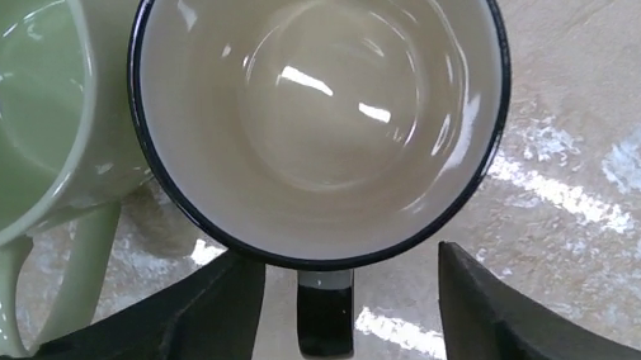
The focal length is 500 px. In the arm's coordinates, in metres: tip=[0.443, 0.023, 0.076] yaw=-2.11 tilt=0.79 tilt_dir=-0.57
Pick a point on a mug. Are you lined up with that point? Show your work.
Mug: pixel (320, 62)
Going straight down, the gripper lands at: (350, 252)
Gap right in the picture: about -0.010 m
Gap up in the picture: about 0.062 m
Picture right, in the arm's axes = (cos(yaw), sin(yaw)) = (cos(-2.11), sin(-2.11)) = (-0.513, -0.858)
Picture up, in the arm's axes = (-sin(yaw), cos(yaw)) = (0.858, -0.513)
Move = gap right * picture right + gap up * picture up = -0.010 * (-0.513, -0.858) + 0.062 * (0.858, -0.513) = (0.058, -0.023) m
New position = tip + move = (0.443, 0.023) + (0.058, -0.023) = (0.501, 0.000) m
Distance to move = sqrt(0.058^2 + (-0.023)^2) = 0.062 m
Lined up (within 0.02 m)? 0.062 >= 0.02, so no
